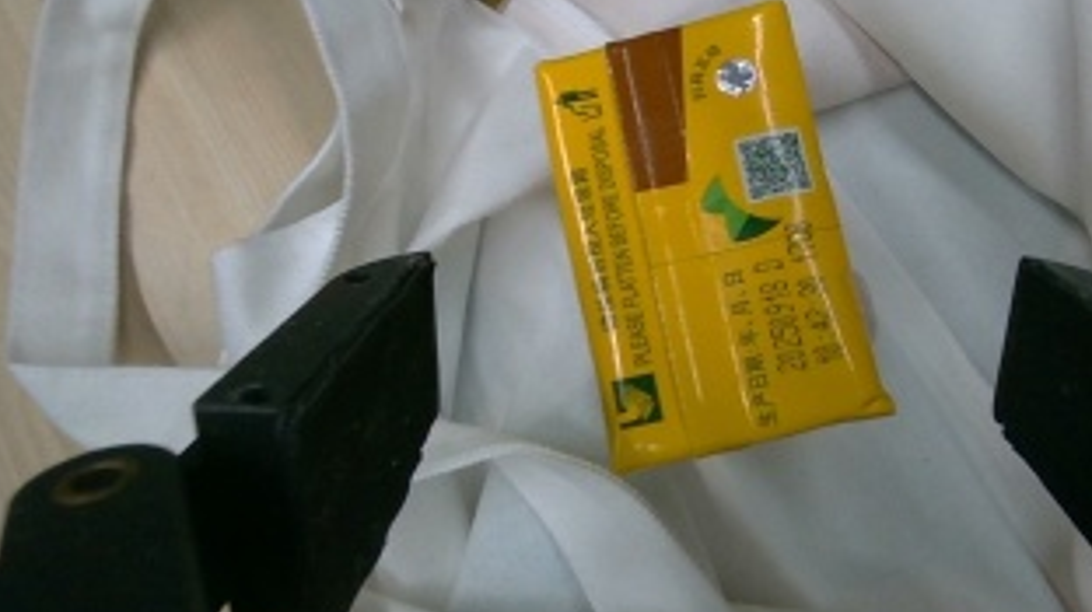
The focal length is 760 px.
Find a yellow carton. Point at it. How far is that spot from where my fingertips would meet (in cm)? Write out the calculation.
Where the fingertips would meet: pixel (703, 282), depth: about 11.2 cm
Yellow carton: pixel (705, 229), depth: about 11.0 cm
Forward = object depth - fingertip depth = 11.0 - 11.2 = -0.2 cm
Right of the fingertips: about 0.0 cm
Down from the fingertips: about -0.8 cm
Straight-line distance = sqrt(forward^2 + right^2 + down^2) = sqrt((-0.2)^2 + 0.0^2 + (-0.8)^2) = 0.8 cm
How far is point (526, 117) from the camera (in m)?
0.193
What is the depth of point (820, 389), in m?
0.105
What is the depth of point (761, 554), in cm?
20.0
